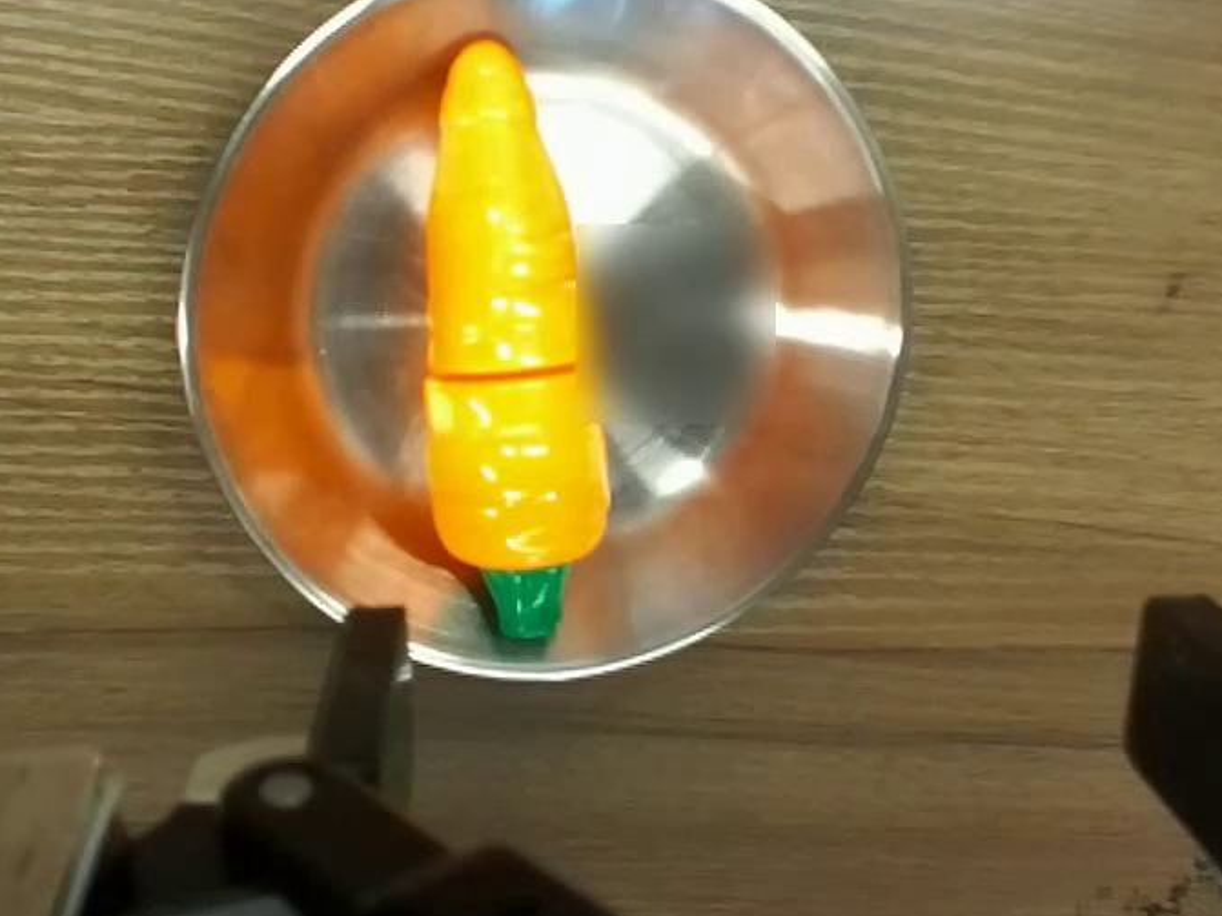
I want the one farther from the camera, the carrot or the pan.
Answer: The pan is further.
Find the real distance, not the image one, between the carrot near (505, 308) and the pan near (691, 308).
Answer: Somewhere around 5.3 centimetres.
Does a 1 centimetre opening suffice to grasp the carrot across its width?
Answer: No.
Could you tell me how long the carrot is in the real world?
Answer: Estimated 11.7 centimetres.
